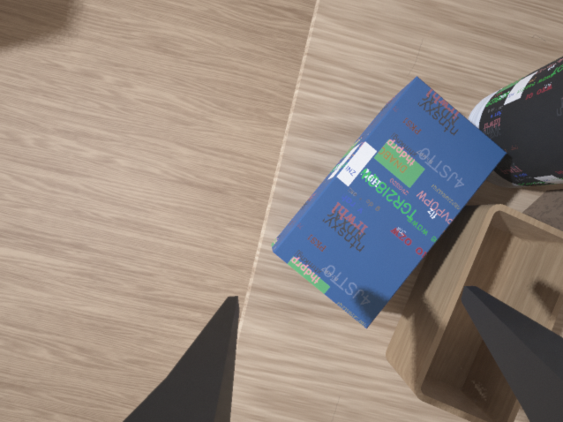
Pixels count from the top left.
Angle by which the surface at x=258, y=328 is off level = 0 deg
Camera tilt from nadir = 3 deg
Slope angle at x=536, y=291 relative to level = 90 deg
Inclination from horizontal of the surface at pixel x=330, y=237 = 0 deg
